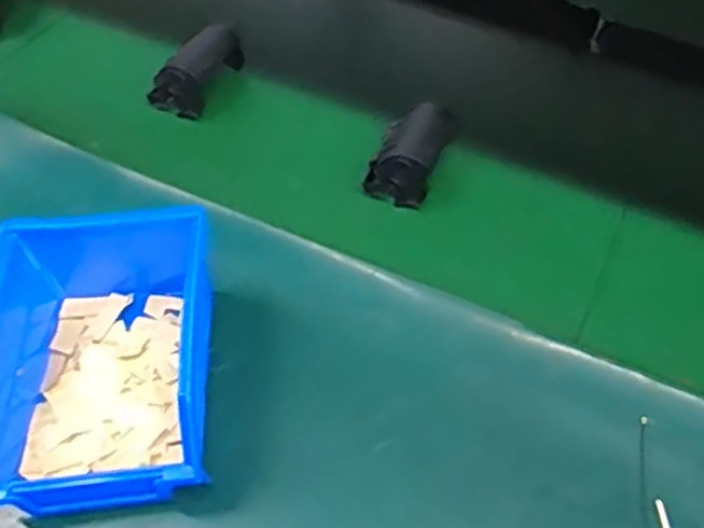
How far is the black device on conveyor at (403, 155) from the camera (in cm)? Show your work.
Endpoints: (432, 103), (387, 201)
Actual span ~ 7.7 cm
Apparent span = sqrt((432 - 387)**2 + (201 - 103)**2) = 108 px
Focal length ~ 720 px
Distance from the camera = focal length * actual span / apparent span = 720 * 7.7 / 108 = 51.3 cm
